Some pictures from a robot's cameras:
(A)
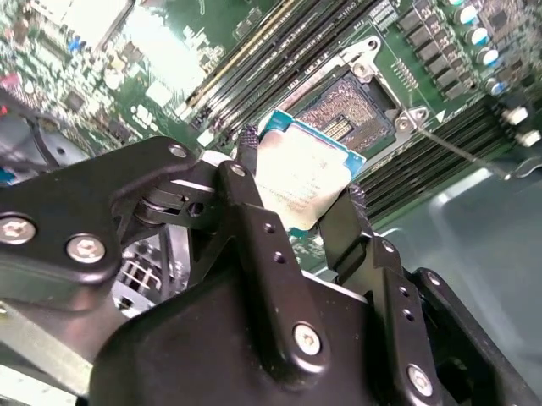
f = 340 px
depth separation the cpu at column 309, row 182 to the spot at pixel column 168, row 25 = 4.5 centimeters.
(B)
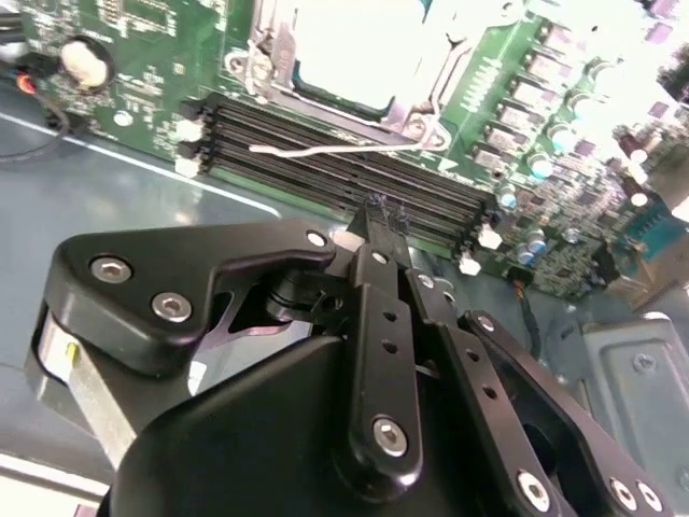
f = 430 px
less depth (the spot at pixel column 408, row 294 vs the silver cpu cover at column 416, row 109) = The spot at pixel column 408, row 294.
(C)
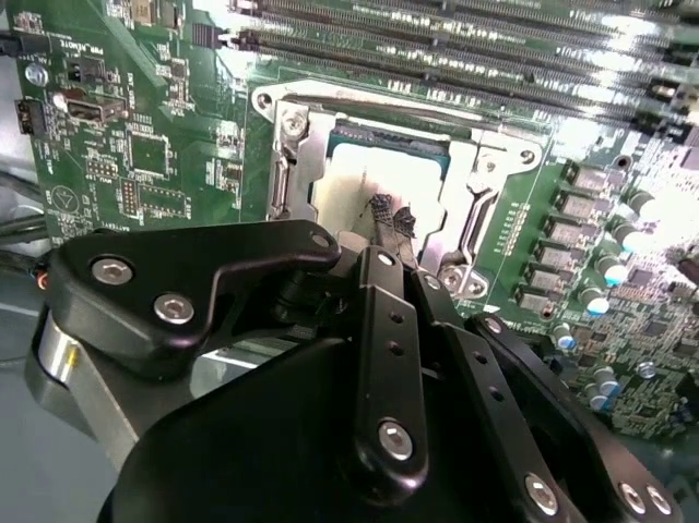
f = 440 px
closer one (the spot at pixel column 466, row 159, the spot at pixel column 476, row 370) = The spot at pixel column 476, row 370.
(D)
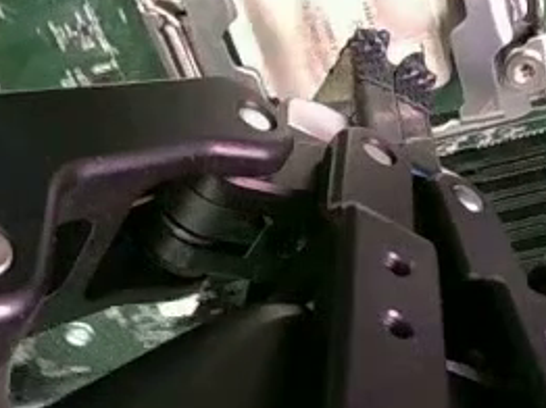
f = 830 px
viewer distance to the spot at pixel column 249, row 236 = 11.2 centimeters.
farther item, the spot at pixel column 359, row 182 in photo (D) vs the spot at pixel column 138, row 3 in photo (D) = The spot at pixel column 138, row 3 in photo (D).
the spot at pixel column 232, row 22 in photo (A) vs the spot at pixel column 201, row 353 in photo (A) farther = The spot at pixel column 232, row 22 in photo (A).
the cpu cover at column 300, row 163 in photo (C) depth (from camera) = 15.6 centimeters.
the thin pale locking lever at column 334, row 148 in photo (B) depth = 19.9 centimeters.
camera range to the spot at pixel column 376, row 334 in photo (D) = 7.9 centimeters.
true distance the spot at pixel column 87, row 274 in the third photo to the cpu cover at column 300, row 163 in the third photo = 9.8 centimeters.
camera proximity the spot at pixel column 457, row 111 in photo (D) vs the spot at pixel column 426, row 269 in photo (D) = The spot at pixel column 426, row 269 in photo (D).
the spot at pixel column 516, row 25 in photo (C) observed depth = 13.1 centimeters.
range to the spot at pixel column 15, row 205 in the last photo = 7.9 centimeters.
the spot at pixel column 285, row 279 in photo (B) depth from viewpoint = 10.6 centimeters.
